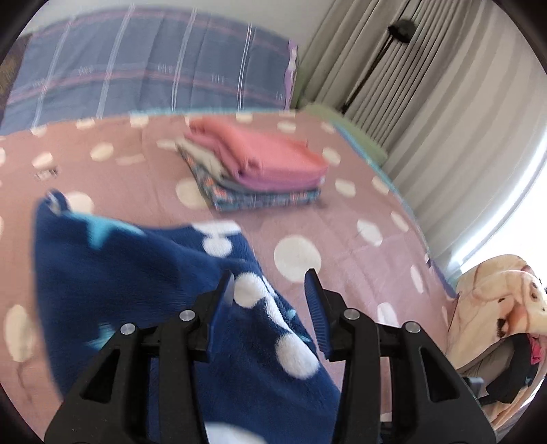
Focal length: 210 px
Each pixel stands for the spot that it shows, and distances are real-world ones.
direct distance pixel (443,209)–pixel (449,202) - 2.0 in
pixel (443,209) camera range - 30.2 in
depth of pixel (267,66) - 34.4 in
